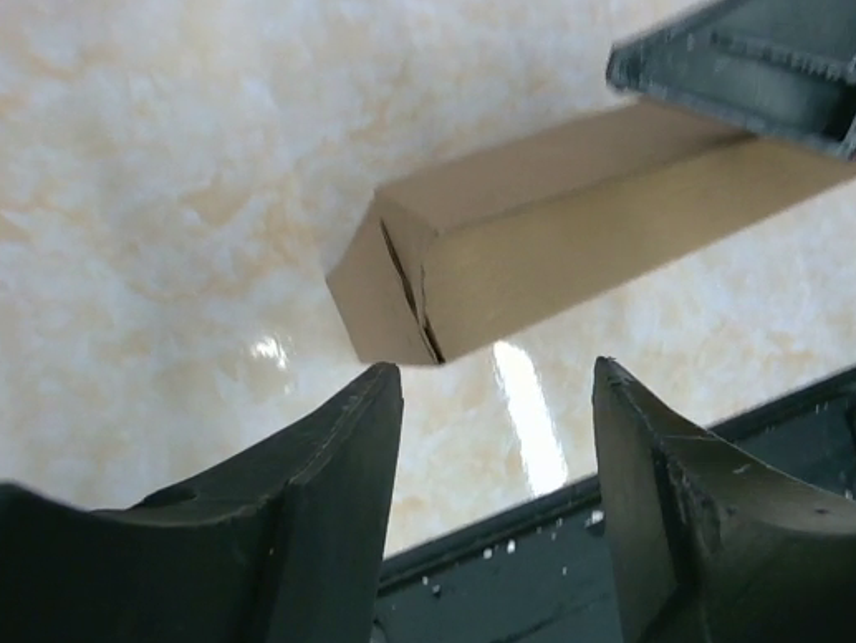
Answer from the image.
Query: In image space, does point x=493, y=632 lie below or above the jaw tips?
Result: Below
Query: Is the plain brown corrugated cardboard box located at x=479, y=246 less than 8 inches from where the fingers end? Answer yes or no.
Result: Yes
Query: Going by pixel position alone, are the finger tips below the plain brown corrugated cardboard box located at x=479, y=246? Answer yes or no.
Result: Yes
